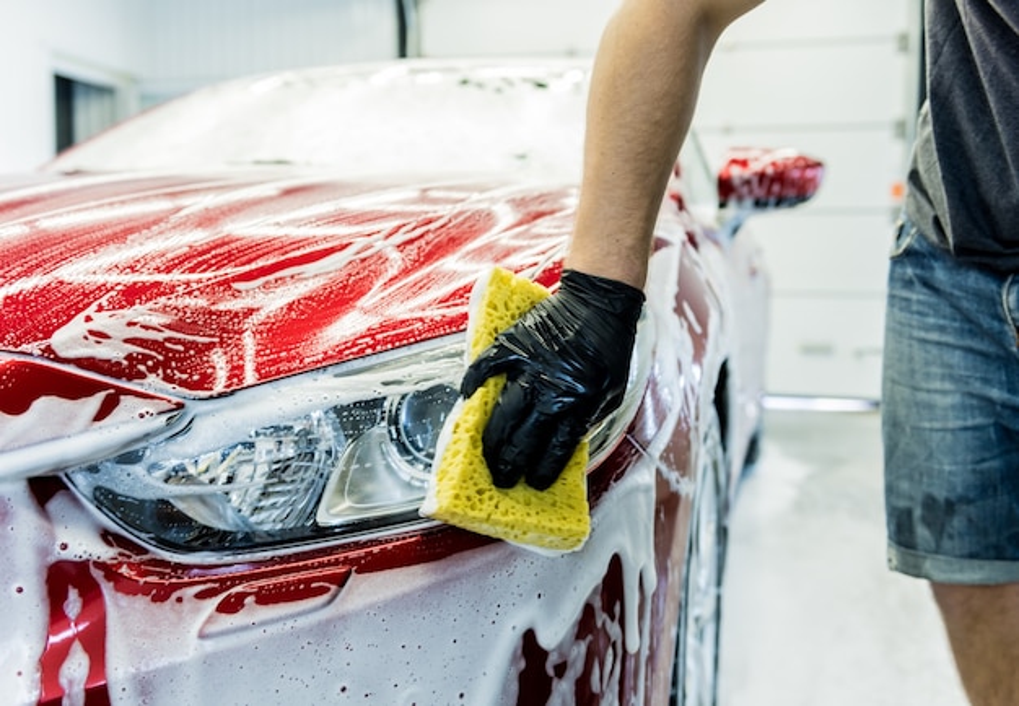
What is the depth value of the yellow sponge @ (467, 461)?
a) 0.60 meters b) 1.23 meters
b
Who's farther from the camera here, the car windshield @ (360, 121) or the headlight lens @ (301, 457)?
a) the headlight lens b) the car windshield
b
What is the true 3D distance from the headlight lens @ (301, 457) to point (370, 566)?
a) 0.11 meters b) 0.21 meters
a
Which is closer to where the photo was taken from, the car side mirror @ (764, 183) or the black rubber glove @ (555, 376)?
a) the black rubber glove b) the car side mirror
a
